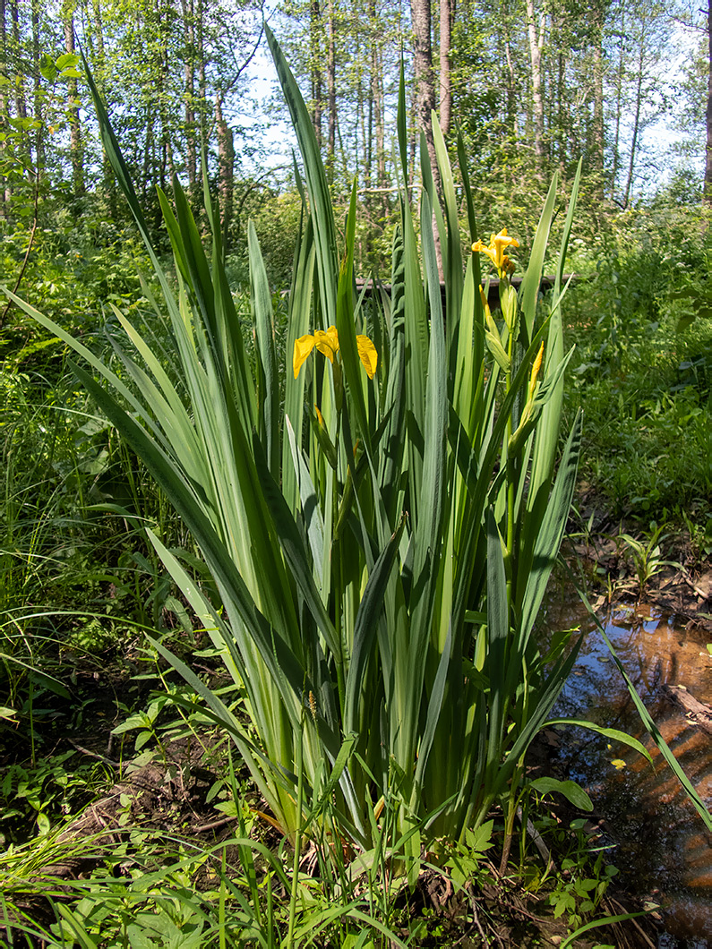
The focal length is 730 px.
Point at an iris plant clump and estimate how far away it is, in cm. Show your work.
Pixel: (363, 502)
Endpoints: (271, 35), (414, 855)
Size in pixels = sqrt((414 - 271)^2 + (855 - 35)^2) = 832 px
Physical size ≈ 102.3 cm
Depth = focal length * physical size / size in pixels = 730 * 102.3 / 832 = 89.8 cm
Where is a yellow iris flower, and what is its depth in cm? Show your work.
Pixel: (332, 348)
Endpoints: (295, 346), (377, 353)
Size in pixels = sqrt((377 - 295)^2 + (353 - 346)^2) = 82 px
Physical size ≈ 8.6 cm
Depth = focal length * physical size / size in pixels = 730 * 8.6 / 82 = 76.6 cm
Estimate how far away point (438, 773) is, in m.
0.936
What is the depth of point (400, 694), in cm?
87.5
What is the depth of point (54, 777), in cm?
118.7
